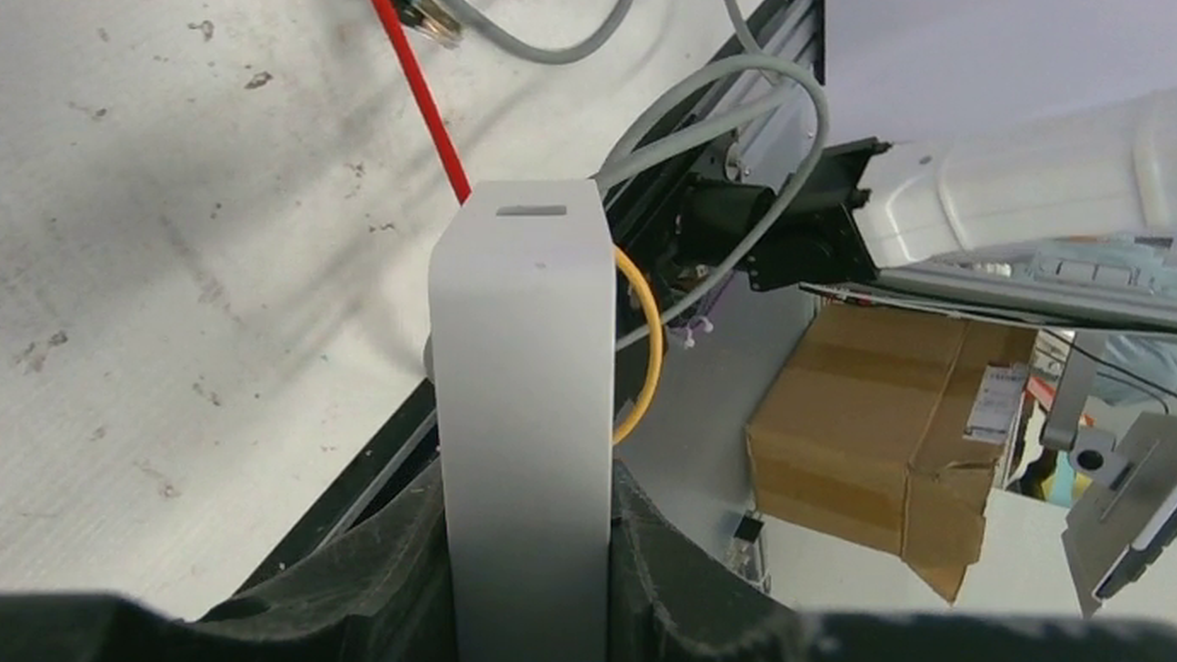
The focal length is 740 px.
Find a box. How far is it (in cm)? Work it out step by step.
Pixel: (882, 423)
Endpoints: (765, 398), (997, 468)
Size in the image = sqrt((997 - 765)**2 + (468 - 398)**2) = 242 px
Actual size ~ 24.4 cm
Depth = focal length * actual size / size in the image = 740 * 24.4 / 242 = 74.6 cm
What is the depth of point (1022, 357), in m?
0.791
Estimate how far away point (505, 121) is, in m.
0.374
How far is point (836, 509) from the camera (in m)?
0.819
